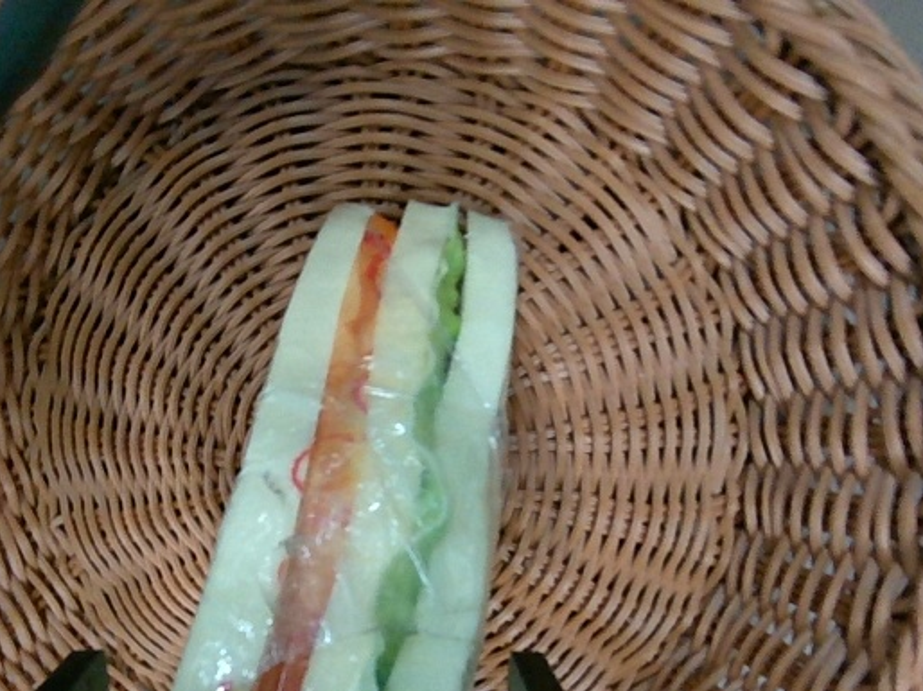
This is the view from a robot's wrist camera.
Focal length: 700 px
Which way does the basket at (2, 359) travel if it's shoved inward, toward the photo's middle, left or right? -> right
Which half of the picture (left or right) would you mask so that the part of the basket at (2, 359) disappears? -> left
